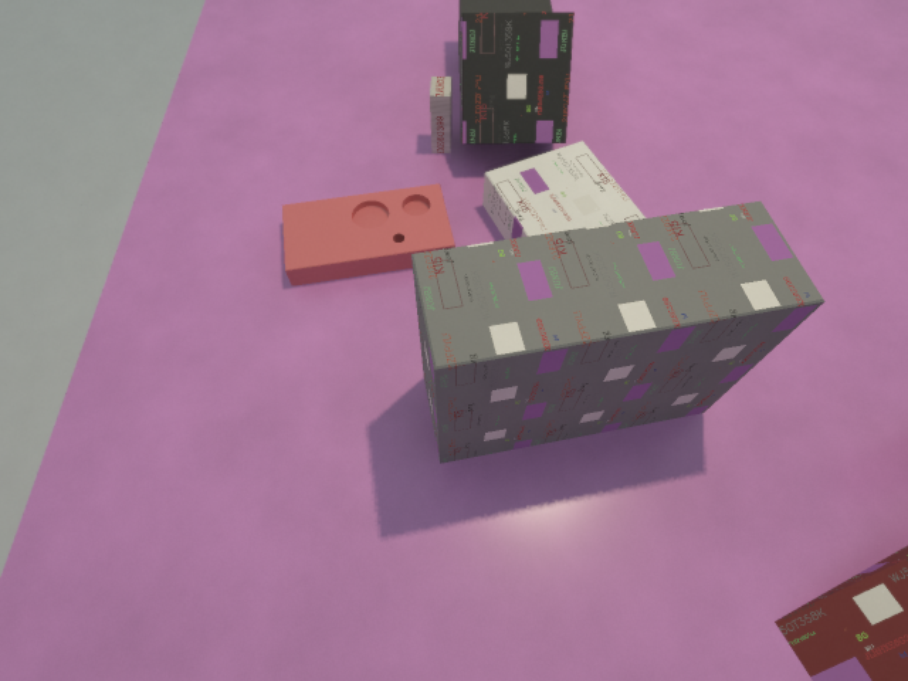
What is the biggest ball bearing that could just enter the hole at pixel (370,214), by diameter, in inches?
1.0
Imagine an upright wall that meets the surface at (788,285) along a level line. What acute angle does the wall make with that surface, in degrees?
90
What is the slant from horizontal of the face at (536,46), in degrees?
51
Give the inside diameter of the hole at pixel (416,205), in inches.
0.8
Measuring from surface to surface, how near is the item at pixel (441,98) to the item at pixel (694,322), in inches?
7.1
